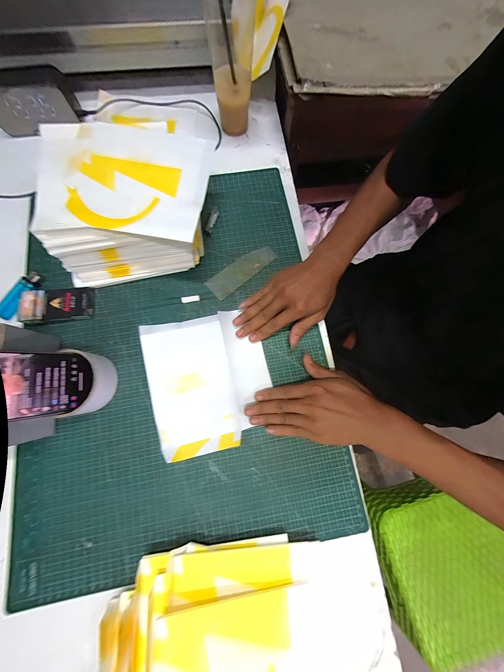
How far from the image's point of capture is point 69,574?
0.876 feet

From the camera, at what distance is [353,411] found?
0.886 feet

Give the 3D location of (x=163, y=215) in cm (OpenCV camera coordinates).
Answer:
(-11.5, -15.7, 28.5)

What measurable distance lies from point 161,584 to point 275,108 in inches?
31.13

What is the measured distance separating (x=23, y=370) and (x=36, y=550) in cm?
23.1

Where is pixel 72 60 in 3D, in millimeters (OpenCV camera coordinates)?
(-343, -526, 418)

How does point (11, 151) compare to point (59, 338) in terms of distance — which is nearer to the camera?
point (59, 338)

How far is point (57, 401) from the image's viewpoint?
26.8 centimetres

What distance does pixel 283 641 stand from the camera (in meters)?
0.225

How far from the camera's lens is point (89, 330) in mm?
341

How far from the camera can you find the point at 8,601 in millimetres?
262

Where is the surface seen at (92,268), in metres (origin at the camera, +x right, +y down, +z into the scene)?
(-0.242, -0.102, 0.331)

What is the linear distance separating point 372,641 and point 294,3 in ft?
3.170

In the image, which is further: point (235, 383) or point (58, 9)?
point (58, 9)

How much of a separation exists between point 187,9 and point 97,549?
98.7 centimetres

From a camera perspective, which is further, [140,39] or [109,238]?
[140,39]

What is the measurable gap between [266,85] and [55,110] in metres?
0.400

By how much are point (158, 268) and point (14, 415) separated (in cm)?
24.7

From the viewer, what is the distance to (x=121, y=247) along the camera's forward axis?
309 mm

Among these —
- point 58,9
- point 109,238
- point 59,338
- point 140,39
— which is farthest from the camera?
point 58,9

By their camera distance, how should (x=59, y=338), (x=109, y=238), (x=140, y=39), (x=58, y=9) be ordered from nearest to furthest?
(x=109, y=238) < (x=59, y=338) < (x=140, y=39) < (x=58, y=9)

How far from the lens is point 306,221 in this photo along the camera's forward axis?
3.644 feet

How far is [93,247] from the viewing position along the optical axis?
11.80 inches
